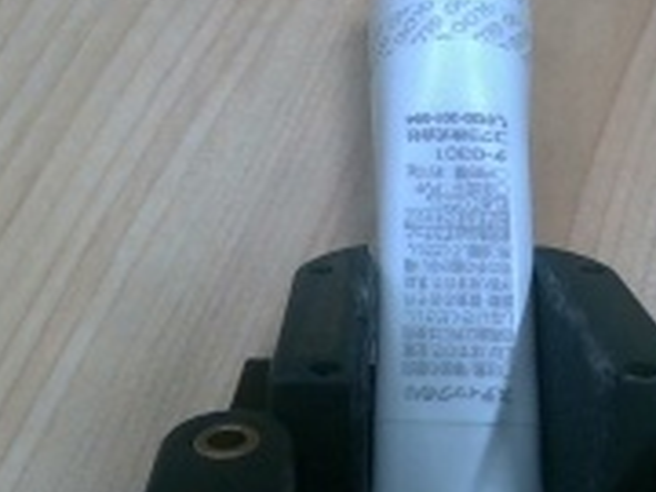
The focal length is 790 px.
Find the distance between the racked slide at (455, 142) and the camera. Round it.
This photo doesn't show any racked slide.
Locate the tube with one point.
(453, 198)
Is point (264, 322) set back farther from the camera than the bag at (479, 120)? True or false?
No bag in view, so I can't say.
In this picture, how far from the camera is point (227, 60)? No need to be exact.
Approximately 141 mm
